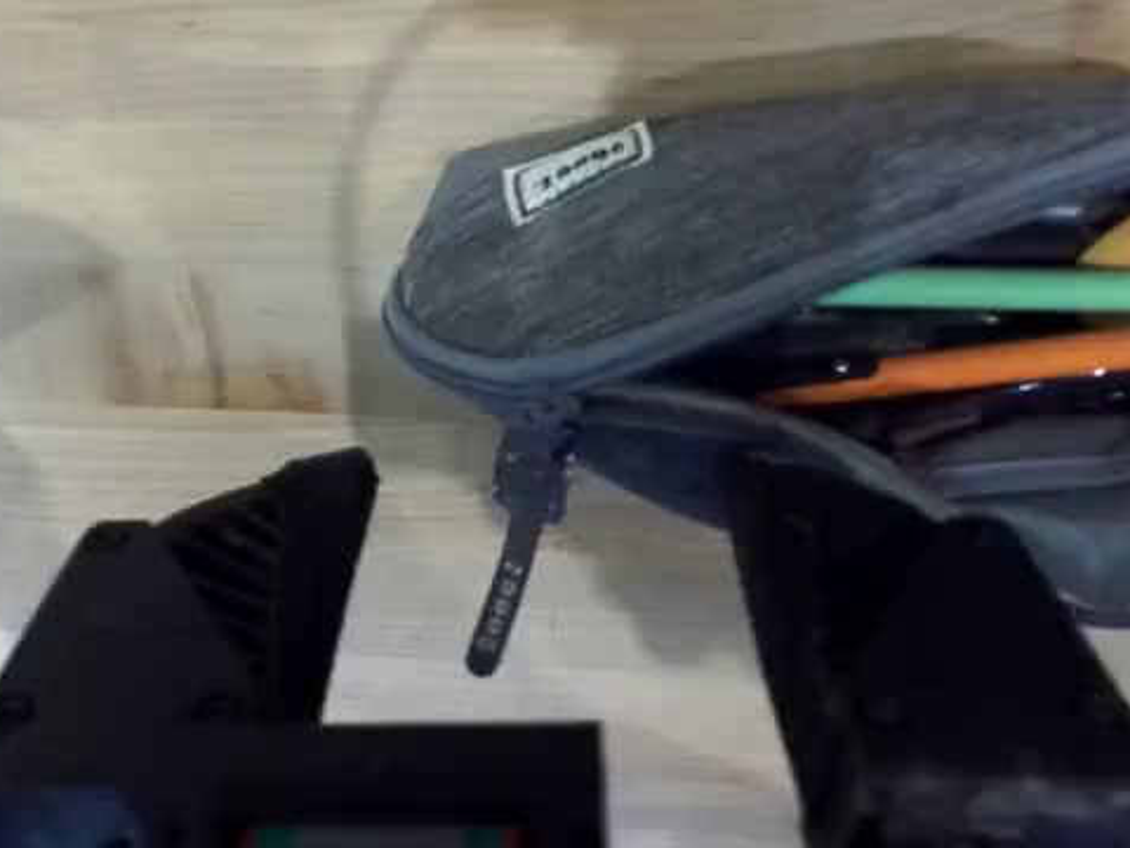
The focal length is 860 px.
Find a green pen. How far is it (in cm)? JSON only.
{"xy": [996, 290], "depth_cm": 19.5}
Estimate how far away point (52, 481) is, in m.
0.300
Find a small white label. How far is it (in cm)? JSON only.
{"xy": [542, 180], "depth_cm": 20.3}
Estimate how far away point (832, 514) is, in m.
0.142
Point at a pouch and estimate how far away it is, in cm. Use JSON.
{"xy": [627, 243], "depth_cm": 18.1}
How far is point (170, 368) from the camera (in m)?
0.282
